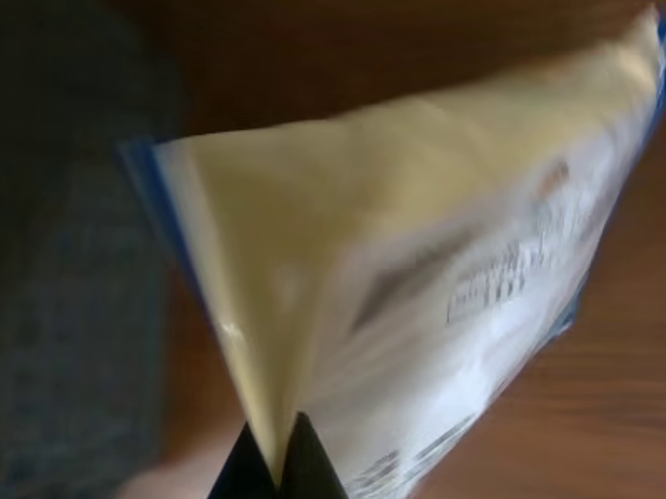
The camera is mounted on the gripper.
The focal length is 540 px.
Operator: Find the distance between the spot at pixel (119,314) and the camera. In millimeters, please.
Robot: roughly 329 millimeters
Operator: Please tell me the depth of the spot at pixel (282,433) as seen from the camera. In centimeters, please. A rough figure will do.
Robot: roughly 8 centimeters
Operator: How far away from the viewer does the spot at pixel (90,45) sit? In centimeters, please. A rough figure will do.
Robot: roughly 29 centimeters
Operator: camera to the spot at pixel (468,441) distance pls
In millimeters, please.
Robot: roughly 288 millimeters
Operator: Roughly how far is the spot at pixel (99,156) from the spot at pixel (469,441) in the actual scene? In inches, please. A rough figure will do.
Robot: roughly 10 inches
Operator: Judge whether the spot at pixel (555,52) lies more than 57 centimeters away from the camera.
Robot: no
